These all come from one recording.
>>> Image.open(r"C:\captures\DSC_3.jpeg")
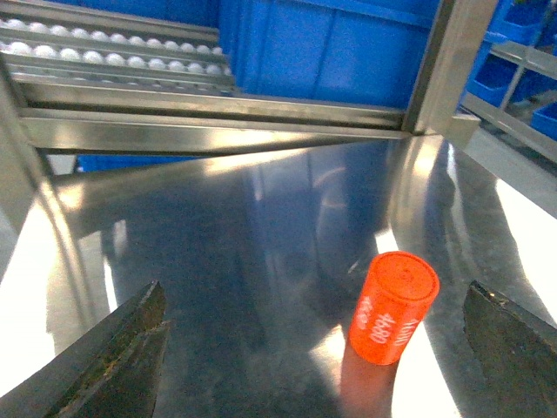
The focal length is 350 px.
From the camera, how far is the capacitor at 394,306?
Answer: About 233mm from the camera.
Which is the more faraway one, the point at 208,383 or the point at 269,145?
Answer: The point at 269,145 is more distant.
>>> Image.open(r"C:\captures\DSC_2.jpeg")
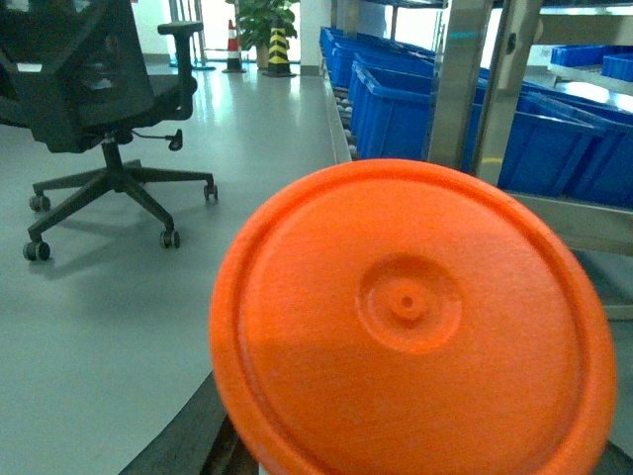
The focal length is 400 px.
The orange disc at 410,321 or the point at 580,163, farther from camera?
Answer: I think the point at 580,163.
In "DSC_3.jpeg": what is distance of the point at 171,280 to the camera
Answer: 338mm, roughly.
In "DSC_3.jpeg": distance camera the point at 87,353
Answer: Around 70mm.
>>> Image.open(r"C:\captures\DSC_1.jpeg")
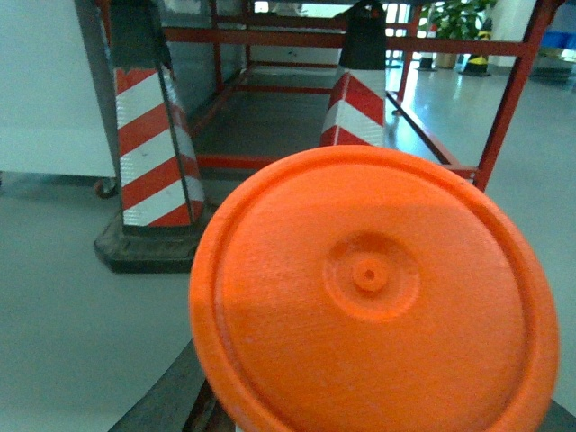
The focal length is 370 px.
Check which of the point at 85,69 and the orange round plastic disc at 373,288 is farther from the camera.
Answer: The point at 85,69 is farther.
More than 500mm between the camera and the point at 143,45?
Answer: Yes.
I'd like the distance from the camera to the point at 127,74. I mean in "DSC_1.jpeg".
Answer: 835mm or so.
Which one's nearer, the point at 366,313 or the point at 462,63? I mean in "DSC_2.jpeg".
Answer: the point at 366,313
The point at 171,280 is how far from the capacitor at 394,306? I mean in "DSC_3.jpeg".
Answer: Roughly 211mm.
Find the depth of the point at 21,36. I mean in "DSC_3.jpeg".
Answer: Close to 654mm.
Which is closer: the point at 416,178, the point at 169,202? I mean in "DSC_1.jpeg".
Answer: The nearer one is the point at 416,178.
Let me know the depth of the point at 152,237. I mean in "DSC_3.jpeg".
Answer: Somewhere near 385mm.
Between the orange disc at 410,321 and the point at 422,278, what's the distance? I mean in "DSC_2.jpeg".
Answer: Looks like 8mm.
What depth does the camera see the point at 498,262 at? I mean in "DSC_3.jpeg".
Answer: Somewhere near 402mm.
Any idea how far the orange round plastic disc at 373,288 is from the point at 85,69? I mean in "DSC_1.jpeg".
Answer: About 1287mm apart.
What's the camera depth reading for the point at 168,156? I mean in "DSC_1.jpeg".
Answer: Close to 919mm.
